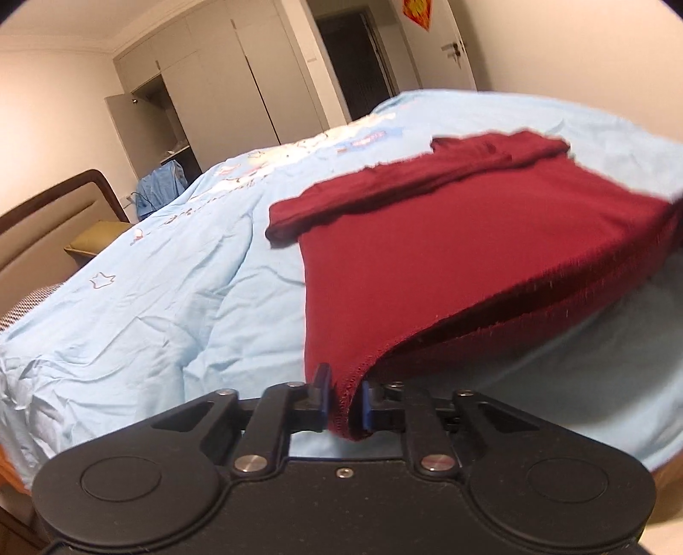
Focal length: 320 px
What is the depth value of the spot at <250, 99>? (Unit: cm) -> 245.7 centimetres
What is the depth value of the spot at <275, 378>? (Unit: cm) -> 21.9 centimetres
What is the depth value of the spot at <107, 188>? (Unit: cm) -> 171.4 centimetres
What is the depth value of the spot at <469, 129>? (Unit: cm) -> 64.5 centimetres
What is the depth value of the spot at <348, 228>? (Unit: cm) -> 36.5 centimetres
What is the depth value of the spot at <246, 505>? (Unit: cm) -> 4.8 centimetres
